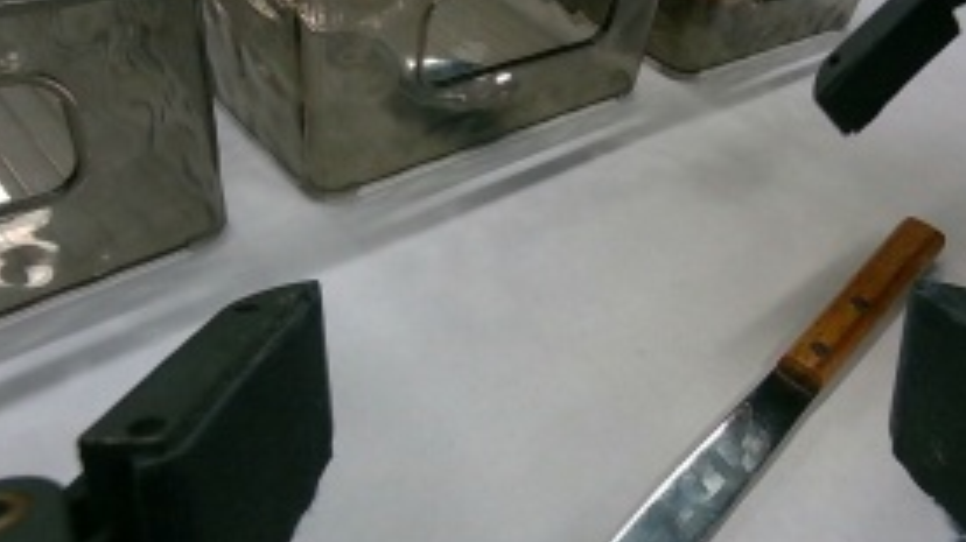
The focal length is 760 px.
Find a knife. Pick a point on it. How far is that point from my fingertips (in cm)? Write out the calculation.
Where the fingertips would meet: at (617, 320), depth ≈ 11.4 cm
Knife: at (663, 536), depth ≈ 16.8 cm
Forward = object depth − fingertip depth = 16.8 − 11.4 = 5.4 cm
Right of the fingertips ≈ 1.5 cm
Down from the fingertips ≈ 5.2 cm
Total distance = √(forward² + right² + down²) = √(5.4² + 1.5² + 5.2²) = 7.6 cm
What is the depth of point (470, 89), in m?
0.243
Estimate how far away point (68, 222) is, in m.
0.175
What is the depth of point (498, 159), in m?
0.264
